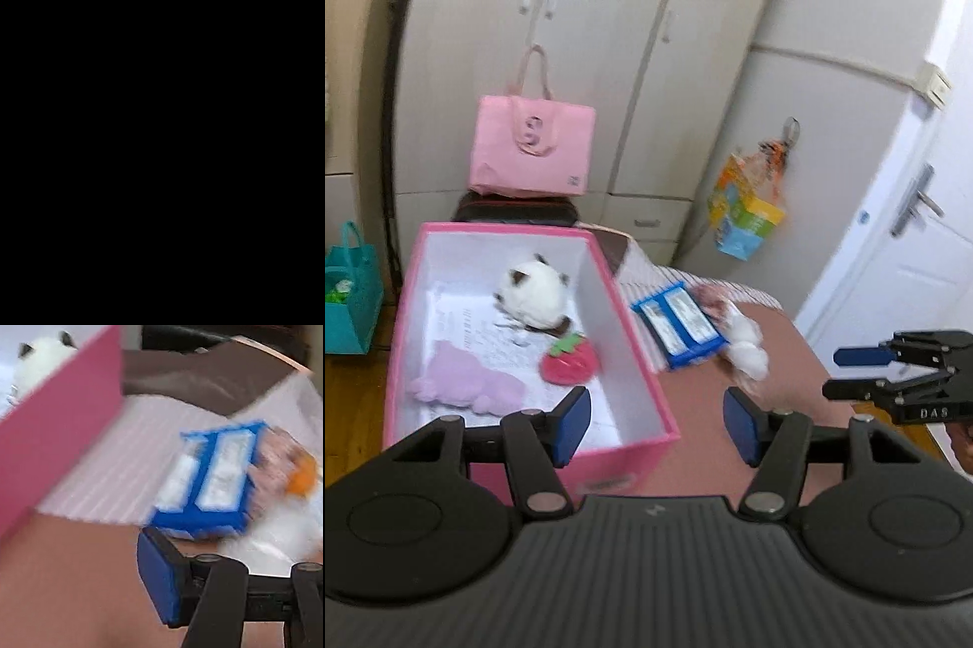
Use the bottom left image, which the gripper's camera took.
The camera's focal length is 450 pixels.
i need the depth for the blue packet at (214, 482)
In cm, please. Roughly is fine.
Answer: From the viewpoint of this photo, the blue packet at (214, 482) is 37 centimeters away.
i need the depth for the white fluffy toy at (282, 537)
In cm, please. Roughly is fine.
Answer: From the viewpoint of this photo, the white fluffy toy at (282, 537) is 31 centimeters away.
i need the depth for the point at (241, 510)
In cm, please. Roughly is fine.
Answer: From the viewpoint of this photo, the point at (241, 510) is 34 centimeters away.
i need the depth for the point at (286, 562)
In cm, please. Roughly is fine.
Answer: From the viewpoint of this photo, the point at (286, 562) is 30 centimeters away.
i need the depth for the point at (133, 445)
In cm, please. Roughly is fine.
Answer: From the viewpoint of this photo, the point at (133, 445) is 44 centimeters away.
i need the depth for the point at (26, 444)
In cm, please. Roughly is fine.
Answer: From the viewpoint of this photo, the point at (26, 444) is 33 centimeters away.
